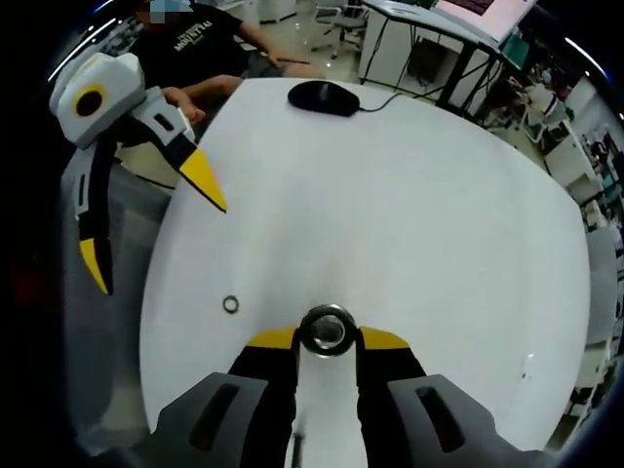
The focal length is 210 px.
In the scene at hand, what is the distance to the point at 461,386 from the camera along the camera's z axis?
0.527 feet

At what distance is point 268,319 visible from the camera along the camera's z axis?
0.188m

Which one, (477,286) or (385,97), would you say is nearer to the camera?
(477,286)

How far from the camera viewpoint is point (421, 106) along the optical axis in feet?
0.945

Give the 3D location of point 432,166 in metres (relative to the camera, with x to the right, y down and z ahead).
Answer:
(0.159, -0.102, 0.246)

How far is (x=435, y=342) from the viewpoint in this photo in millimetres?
180

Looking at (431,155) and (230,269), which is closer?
(230,269)

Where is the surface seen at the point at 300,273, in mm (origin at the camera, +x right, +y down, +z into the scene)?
(-18, 34, 202)

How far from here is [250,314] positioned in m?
0.189

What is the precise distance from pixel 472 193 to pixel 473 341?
204mm

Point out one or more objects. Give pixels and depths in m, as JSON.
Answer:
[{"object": "black mouse", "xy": [326, 97], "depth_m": 0.251}, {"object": "large washer", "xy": [328, 329], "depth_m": 0.131}]

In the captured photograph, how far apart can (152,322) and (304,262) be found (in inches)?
8.23

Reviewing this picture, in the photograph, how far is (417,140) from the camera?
0.259 metres

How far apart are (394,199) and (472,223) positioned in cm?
12.1

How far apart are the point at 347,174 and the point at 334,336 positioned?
0.593 ft

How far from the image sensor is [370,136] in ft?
0.842

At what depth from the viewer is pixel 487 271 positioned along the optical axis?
0.204 m

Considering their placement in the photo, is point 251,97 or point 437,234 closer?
point 437,234
